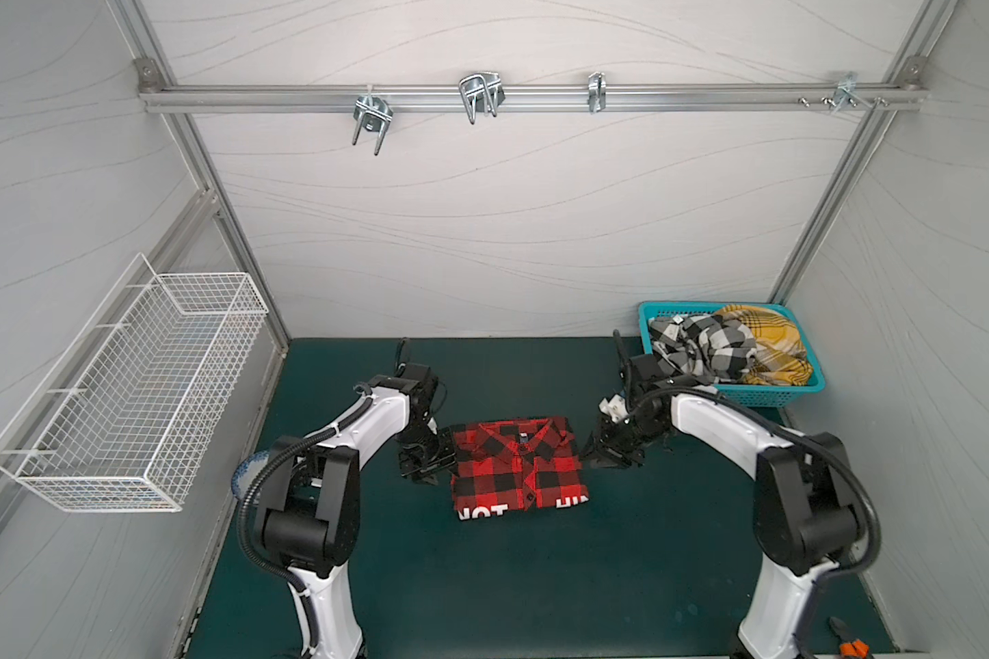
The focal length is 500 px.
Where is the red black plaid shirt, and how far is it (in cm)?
(498, 467), 95.7 cm
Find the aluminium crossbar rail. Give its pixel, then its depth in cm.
(563, 98), 81.2 cm
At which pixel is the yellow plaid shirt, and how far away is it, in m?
(780, 357), 1.069 m
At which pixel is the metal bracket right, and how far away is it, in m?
(846, 93), 0.790 m
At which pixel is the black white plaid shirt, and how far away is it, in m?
(730, 346), 1.067 m
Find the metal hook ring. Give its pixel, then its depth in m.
(597, 104), 0.805 m
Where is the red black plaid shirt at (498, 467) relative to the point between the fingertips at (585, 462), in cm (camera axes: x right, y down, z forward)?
-16.4, 1.3, 2.3
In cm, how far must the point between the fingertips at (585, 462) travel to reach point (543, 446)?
10.3
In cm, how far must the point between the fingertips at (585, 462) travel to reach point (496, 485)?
17.4
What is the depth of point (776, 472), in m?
0.511
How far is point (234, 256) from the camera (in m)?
1.054
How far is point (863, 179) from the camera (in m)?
0.936
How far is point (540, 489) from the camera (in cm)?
93.3
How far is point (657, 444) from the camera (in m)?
0.803
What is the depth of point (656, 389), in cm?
72.3
